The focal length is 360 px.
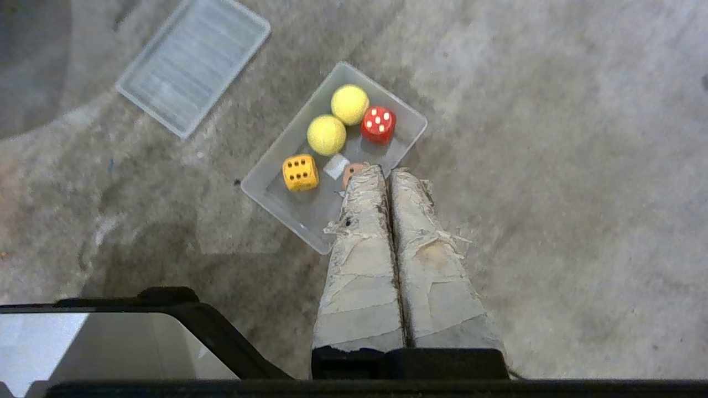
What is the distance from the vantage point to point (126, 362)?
1.188 ft

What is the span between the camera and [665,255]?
1.915ft

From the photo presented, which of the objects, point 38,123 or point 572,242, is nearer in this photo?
point 572,242

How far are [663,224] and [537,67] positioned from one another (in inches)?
13.48

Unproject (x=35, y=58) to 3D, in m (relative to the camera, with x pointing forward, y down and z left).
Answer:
(0.710, -0.286, 0.634)

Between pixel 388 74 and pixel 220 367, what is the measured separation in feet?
1.753

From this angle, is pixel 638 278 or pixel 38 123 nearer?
pixel 638 278

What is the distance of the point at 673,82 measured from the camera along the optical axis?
2.031 ft

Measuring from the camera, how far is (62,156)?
675 mm

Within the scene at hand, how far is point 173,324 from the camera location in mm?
365

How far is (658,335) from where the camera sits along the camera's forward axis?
22.42 inches

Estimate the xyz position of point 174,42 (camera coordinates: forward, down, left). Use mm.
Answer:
(692, -311, 348)

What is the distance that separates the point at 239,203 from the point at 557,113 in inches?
23.08

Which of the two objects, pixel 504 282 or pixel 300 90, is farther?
pixel 300 90

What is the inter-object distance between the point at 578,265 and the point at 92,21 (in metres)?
1.024

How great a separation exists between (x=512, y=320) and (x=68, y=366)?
0.592 meters

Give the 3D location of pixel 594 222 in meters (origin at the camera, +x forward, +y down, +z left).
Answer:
(0.594, 0.036, -0.408)

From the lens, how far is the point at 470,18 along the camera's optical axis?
2.161 feet

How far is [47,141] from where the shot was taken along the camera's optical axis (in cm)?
68.1

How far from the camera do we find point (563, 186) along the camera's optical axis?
0.604 meters

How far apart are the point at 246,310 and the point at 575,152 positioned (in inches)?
24.78
